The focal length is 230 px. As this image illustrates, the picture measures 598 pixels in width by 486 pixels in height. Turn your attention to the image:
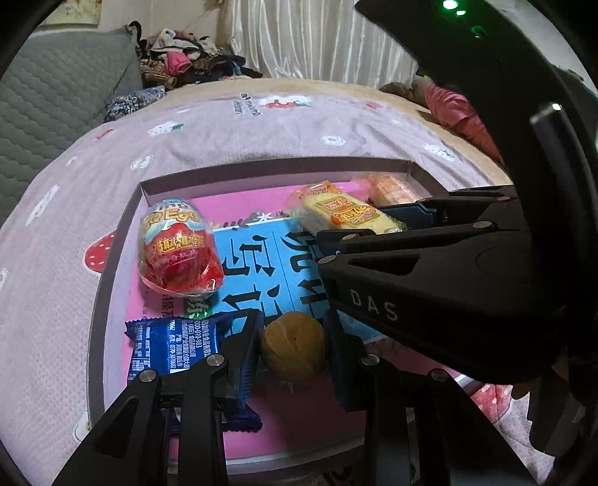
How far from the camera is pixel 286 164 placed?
21.2 cm

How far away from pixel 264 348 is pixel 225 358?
0.075ft

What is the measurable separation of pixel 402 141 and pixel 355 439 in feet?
1.38

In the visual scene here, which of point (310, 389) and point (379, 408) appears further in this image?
point (310, 389)

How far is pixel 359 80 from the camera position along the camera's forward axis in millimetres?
1947

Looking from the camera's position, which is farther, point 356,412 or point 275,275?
point 275,275

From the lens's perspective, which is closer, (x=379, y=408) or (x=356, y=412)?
(x=379, y=408)

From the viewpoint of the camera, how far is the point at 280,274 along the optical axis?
155mm

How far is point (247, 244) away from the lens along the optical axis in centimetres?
17.1

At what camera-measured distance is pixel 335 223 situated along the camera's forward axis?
15.1cm

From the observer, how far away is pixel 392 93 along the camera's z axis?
117.8cm

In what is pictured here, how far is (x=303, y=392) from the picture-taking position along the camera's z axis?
0.11 meters

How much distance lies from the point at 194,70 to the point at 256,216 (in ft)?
5.05

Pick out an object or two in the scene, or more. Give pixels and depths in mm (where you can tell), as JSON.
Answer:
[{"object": "shallow box", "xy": [123, 232], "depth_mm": 143}, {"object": "brown walnut", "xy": [293, 346], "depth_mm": 91}, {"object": "grey quilted cushion", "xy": [56, 101]}, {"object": "blue snack packet", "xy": [168, 346], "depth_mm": 94}]

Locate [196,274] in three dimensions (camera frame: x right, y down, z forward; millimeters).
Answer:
(-55, 10, 122)

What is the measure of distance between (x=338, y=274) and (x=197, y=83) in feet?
5.32

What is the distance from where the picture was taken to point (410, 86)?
1.06m

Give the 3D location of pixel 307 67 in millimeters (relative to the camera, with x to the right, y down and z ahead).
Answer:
(119, -1839, 1699)
